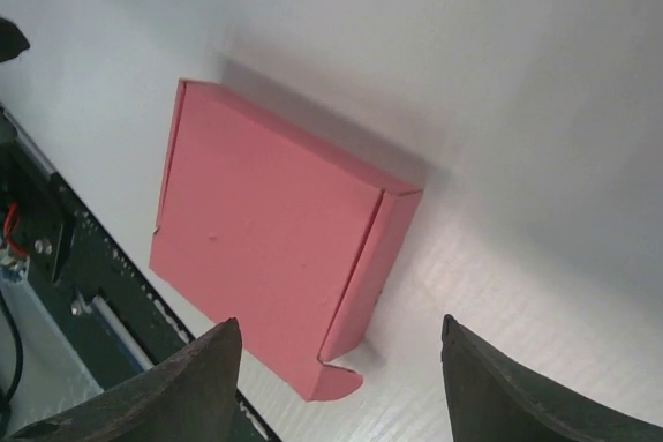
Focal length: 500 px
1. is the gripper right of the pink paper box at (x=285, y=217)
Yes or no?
Yes.
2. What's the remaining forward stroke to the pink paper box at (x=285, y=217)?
It's 72 millimetres.
